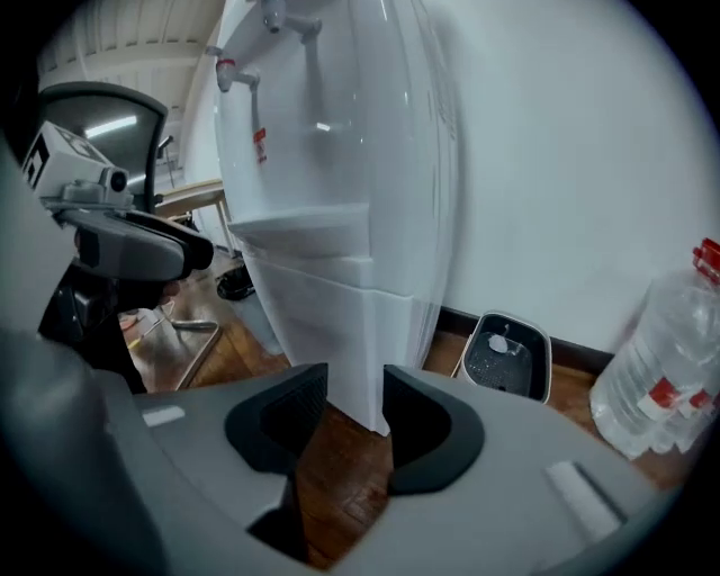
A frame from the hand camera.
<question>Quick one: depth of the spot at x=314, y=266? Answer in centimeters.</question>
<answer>Roughly 14.2 cm from the viewpoint.</answer>
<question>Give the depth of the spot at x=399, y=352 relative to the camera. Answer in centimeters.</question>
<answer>About 14.1 cm.</answer>
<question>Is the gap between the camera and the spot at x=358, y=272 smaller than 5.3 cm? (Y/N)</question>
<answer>N</answer>
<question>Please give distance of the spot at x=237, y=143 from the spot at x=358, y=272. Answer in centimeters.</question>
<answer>I'd say 26.4 cm.</answer>
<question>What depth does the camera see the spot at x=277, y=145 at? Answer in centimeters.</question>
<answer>Maybe 14.2 cm.</answer>
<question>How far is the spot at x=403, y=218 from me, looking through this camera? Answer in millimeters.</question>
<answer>86 mm or so.</answer>
